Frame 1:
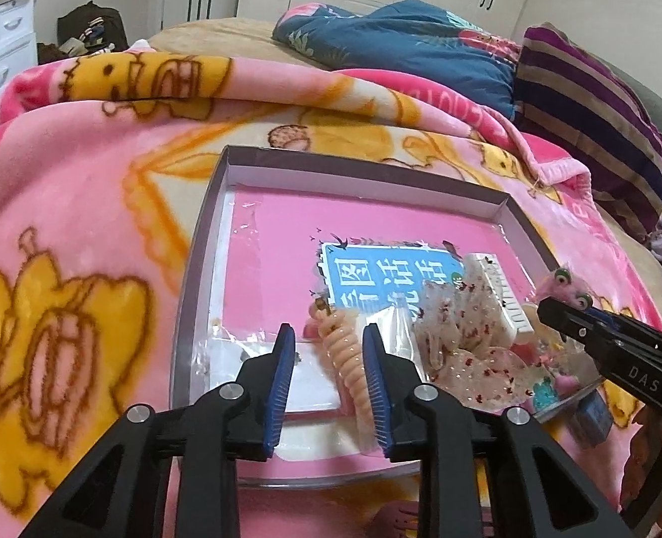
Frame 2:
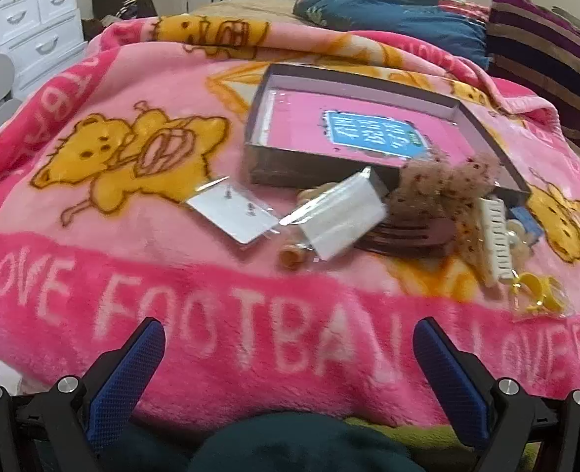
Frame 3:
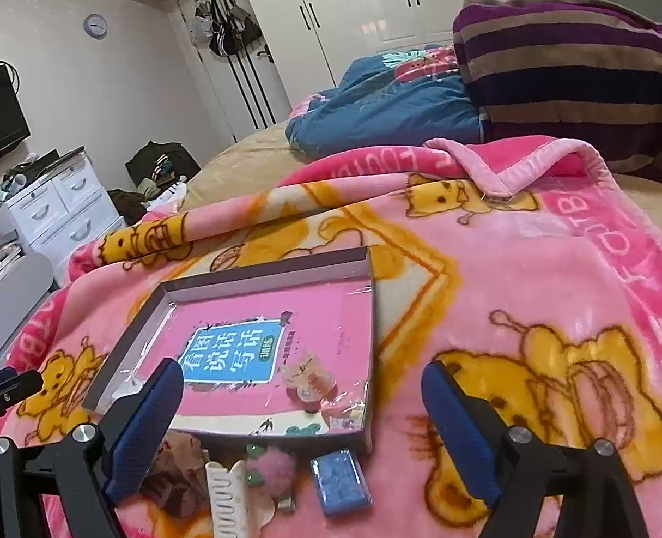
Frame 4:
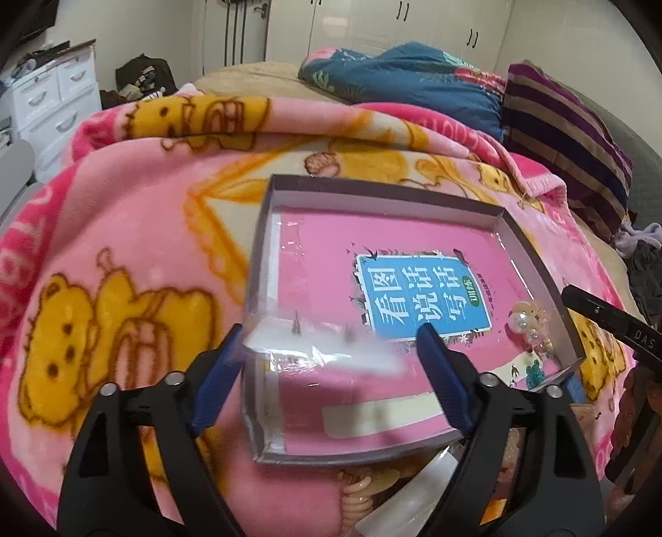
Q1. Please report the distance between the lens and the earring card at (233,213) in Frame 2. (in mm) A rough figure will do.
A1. It's 221 millimeters away.

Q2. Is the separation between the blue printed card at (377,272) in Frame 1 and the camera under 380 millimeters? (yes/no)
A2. yes

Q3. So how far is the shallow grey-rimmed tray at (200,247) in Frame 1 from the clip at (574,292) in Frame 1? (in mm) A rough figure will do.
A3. Estimated: 238 millimeters.

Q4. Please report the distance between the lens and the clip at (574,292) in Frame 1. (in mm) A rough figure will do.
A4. About 158 millimeters.

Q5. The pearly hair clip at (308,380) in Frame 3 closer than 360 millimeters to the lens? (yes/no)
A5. yes

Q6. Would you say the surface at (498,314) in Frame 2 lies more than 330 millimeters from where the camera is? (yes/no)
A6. no

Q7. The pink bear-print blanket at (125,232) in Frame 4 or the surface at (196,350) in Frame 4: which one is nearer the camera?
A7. That would be the surface at (196,350) in Frame 4.

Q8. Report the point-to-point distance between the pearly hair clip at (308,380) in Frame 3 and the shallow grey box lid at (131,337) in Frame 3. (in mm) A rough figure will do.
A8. Straight line: 259 millimeters.

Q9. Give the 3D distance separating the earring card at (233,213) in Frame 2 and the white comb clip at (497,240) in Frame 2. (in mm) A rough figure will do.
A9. That's roughly 214 millimeters.

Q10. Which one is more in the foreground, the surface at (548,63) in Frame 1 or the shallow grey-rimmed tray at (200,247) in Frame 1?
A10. The shallow grey-rimmed tray at (200,247) in Frame 1 sits closer.

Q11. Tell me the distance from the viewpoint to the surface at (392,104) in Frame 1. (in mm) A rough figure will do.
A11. It's 376 millimeters away.

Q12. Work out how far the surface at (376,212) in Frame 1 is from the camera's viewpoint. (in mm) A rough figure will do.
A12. It's 271 millimeters away.

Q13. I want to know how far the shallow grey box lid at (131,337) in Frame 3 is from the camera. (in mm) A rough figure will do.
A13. Around 367 millimeters.

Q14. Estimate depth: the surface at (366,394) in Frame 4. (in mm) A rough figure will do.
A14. Close to 149 millimeters.

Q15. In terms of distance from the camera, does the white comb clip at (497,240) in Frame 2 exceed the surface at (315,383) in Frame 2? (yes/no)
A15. yes

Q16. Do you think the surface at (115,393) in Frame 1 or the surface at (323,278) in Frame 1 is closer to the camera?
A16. The surface at (115,393) in Frame 1.

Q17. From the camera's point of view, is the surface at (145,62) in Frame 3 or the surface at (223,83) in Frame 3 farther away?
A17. Farther: the surface at (223,83) in Frame 3

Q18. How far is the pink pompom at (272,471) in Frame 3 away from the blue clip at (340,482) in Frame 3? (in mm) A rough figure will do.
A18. approx 47 millimeters

